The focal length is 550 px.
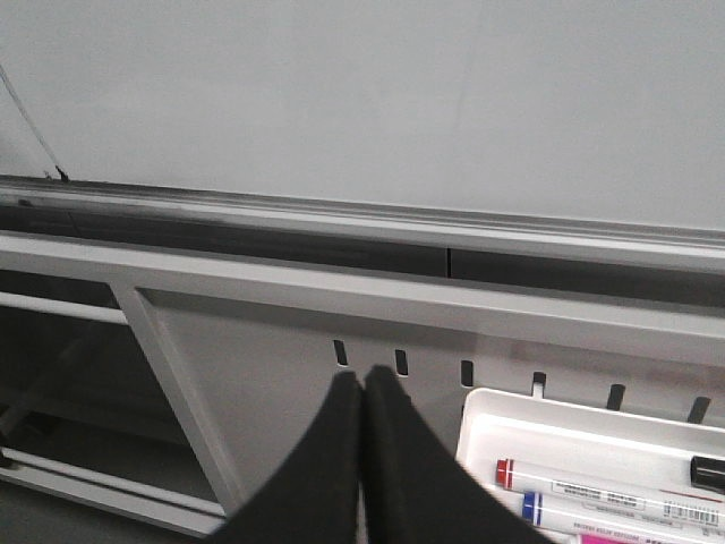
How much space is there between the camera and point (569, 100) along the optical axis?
0.223 m

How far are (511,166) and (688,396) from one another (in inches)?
7.46

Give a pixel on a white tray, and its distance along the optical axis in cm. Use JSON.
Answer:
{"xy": [590, 425], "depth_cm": 34.1}

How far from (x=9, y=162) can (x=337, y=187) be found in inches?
7.75

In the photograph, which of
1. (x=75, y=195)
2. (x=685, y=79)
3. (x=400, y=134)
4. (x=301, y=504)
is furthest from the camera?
(x=75, y=195)

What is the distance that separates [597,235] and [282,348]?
0.237 m

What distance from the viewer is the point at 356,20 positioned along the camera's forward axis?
22.3 cm

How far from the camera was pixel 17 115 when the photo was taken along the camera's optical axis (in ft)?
0.981

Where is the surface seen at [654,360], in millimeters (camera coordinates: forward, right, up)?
(319, 164, -57)

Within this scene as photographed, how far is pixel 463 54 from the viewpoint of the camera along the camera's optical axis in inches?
8.74

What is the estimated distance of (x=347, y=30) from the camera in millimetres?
227

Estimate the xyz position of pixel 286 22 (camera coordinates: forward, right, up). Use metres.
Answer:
(0.230, -0.033, 0.098)

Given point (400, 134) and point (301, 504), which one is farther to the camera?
point (400, 134)

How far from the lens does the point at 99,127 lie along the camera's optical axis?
0.290 m

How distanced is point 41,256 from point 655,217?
363 mm

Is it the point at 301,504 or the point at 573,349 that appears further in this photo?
the point at 573,349

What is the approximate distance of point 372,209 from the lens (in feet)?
0.951

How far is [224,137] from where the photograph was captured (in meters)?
0.281
